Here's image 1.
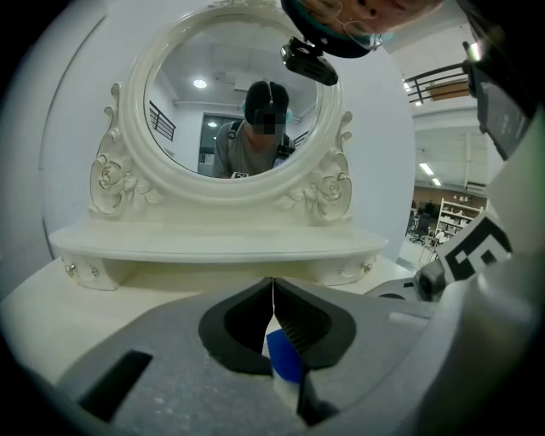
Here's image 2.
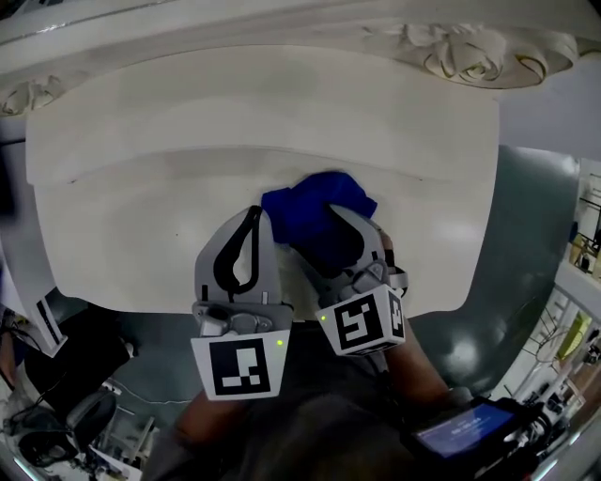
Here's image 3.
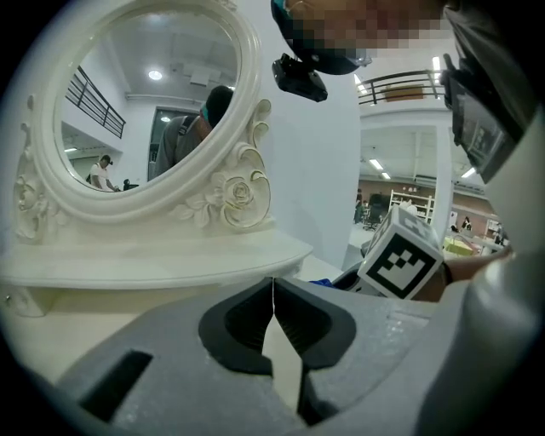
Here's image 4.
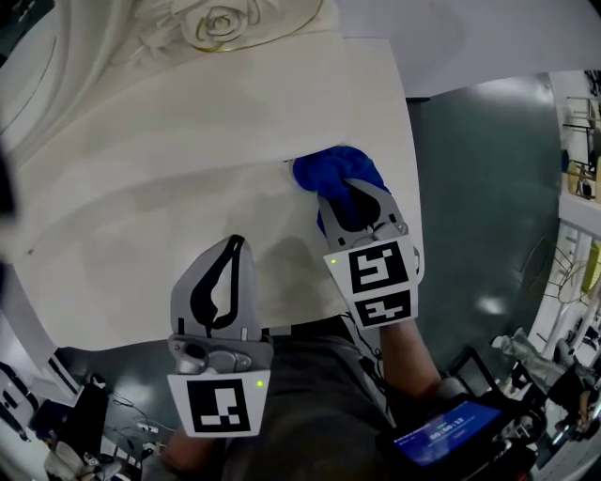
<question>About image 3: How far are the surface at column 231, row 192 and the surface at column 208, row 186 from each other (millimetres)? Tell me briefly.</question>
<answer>Close to 49 millimeters.</answer>
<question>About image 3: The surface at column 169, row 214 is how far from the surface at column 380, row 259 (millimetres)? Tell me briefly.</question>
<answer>approx 323 millimeters</answer>
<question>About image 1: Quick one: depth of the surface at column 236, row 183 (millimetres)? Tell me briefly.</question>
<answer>It's roughly 277 millimeters from the lens.</answer>
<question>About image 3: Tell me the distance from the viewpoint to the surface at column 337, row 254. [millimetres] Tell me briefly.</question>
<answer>Its depth is about 741 millimeters.</answer>
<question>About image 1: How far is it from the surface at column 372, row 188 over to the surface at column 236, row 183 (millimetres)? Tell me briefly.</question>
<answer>Looks like 535 millimeters.</answer>
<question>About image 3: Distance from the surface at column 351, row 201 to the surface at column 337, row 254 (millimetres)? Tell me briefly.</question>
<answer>Approximately 338 millimeters.</answer>
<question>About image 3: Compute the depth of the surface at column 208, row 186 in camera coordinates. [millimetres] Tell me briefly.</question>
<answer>Somewhere near 241 millimeters.</answer>
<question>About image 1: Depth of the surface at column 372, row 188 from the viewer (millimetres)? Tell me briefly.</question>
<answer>I'd estimate 457 millimeters.</answer>
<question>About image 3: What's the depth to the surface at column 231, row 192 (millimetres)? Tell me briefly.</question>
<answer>It's 251 millimeters away.</answer>
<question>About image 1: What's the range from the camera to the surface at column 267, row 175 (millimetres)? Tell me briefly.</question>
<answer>The surface at column 267, row 175 sits about 295 millimeters away.</answer>
